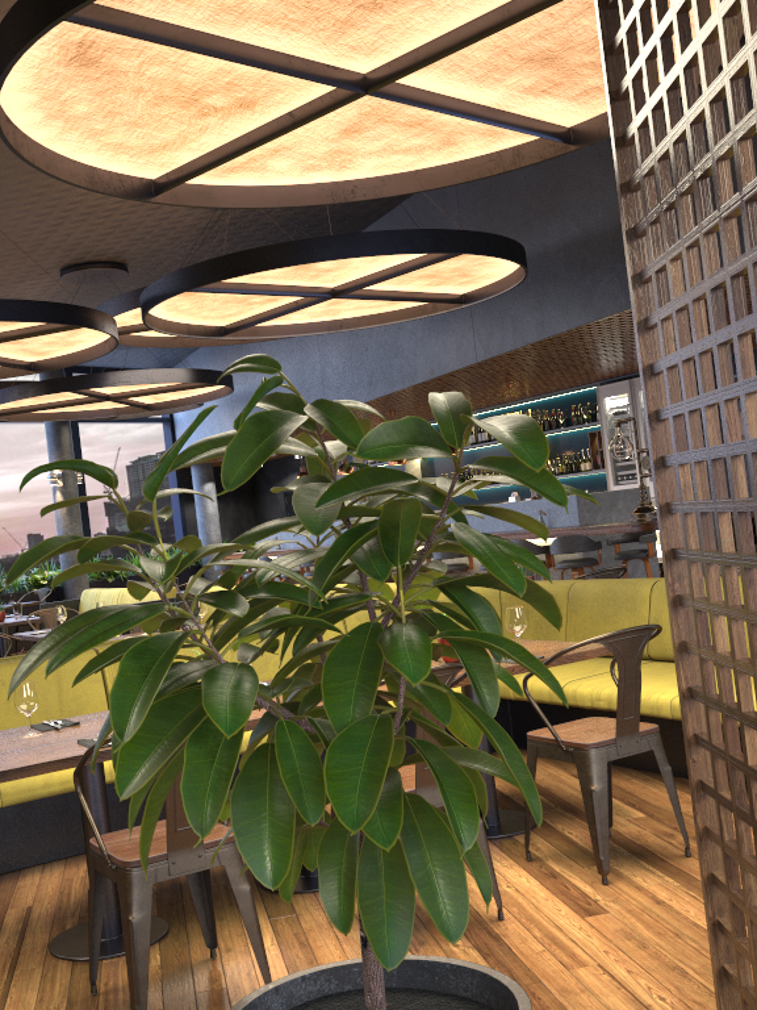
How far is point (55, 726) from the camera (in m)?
4.572
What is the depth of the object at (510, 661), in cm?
496.4
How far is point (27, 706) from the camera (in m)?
4.372
